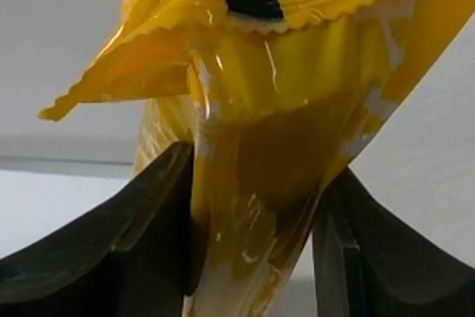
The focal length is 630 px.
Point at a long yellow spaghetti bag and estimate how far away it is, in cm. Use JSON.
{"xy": [280, 26], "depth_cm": 9.7}
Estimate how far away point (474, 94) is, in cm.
31.9
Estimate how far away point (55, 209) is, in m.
0.828
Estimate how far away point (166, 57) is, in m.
0.103
